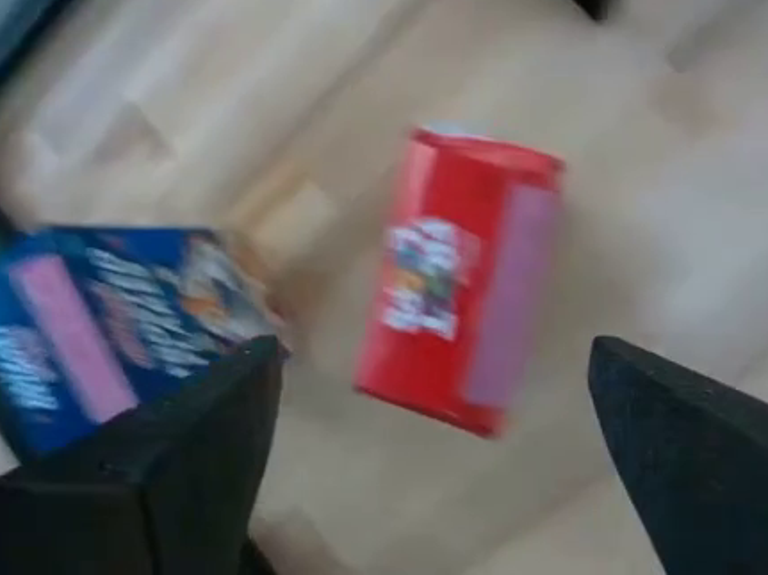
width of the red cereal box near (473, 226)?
roughly 3.9 cm

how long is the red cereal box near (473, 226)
roughly 7.0 cm

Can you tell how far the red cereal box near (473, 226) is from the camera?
roughly 14.1 cm

